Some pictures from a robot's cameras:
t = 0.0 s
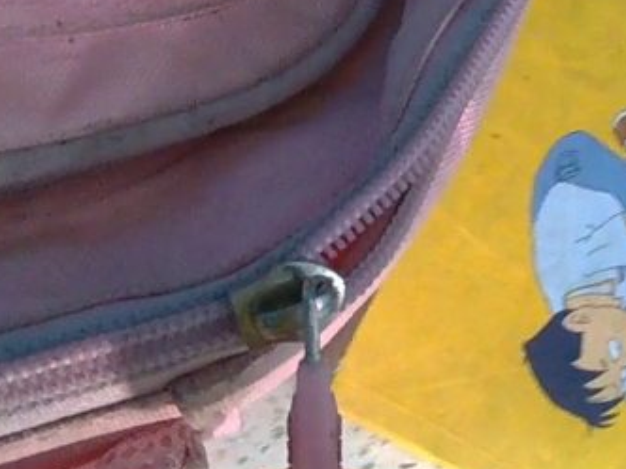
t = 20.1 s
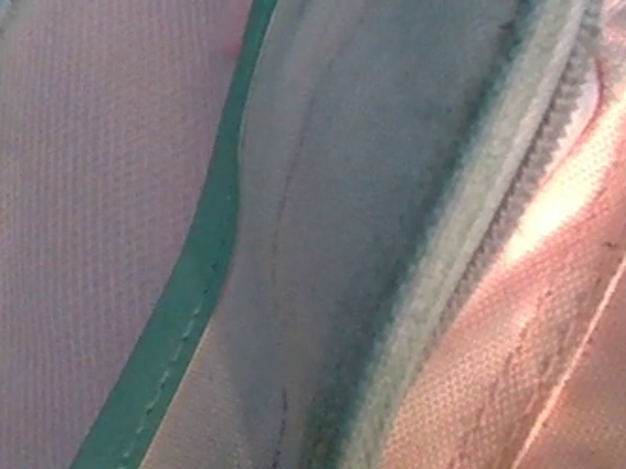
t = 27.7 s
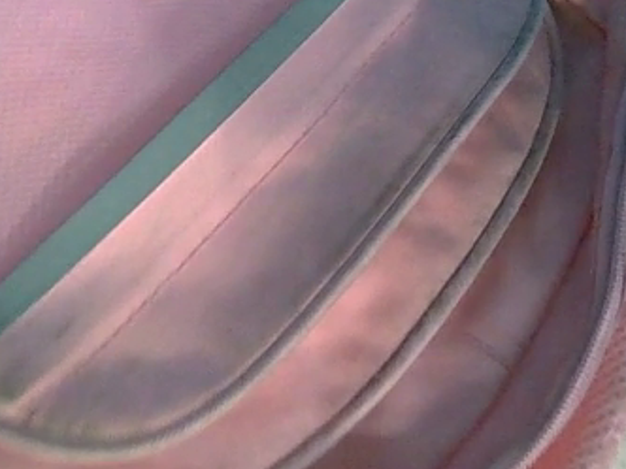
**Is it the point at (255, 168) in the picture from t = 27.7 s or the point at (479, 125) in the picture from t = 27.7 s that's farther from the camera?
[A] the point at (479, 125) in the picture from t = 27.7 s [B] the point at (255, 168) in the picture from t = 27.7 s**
[A] the point at (479, 125) in the picture from t = 27.7 s

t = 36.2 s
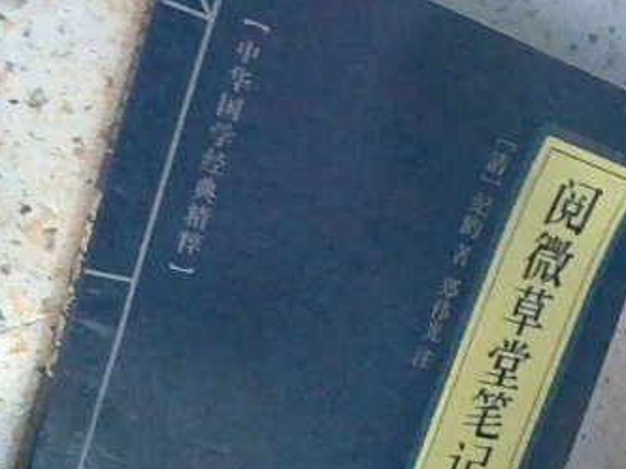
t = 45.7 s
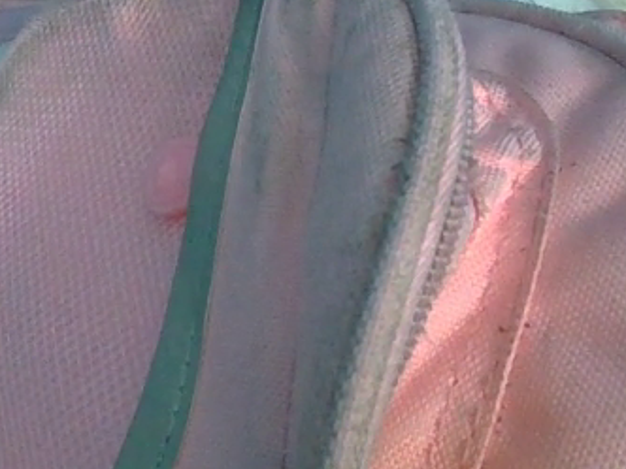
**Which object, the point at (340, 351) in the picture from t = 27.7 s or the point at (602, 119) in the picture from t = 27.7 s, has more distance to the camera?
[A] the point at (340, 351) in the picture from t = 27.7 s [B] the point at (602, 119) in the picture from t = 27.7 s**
[B] the point at (602, 119) in the picture from t = 27.7 s

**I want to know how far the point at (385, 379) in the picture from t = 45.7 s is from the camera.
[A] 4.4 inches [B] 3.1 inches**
[B] 3.1 inches

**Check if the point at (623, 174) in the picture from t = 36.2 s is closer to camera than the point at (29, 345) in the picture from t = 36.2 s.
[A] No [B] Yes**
[A] No

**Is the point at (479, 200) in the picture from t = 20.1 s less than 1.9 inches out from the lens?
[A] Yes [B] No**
[B] No

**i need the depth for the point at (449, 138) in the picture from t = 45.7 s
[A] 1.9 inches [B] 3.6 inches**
[B] 3.6 inches

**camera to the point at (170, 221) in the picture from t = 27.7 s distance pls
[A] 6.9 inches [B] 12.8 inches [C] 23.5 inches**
[A] 6.9 inches

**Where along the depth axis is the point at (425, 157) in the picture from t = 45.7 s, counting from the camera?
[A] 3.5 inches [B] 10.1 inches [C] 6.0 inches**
[A] 3.5 inches

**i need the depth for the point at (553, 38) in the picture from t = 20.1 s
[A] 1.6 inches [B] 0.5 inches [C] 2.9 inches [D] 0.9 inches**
[C] 2.9 inches

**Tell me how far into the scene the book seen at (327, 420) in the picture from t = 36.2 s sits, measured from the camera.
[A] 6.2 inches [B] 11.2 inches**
[A] 6.2 inches

